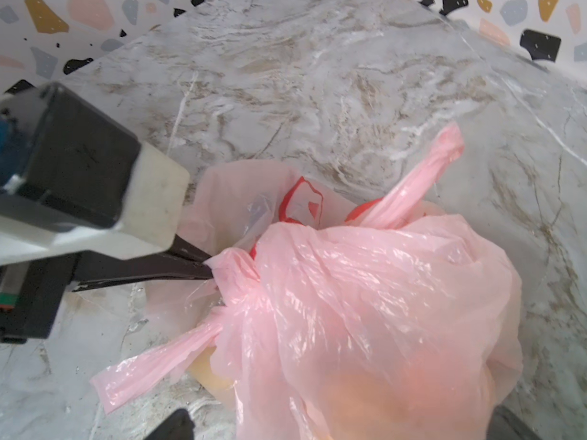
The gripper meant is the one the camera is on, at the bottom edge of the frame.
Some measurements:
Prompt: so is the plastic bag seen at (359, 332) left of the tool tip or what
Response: no

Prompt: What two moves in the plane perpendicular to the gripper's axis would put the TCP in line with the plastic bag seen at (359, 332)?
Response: The gripper should go 0.011 metres right and 0.029 metres down.

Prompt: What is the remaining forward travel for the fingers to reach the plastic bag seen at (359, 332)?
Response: It's 0.069 metres.

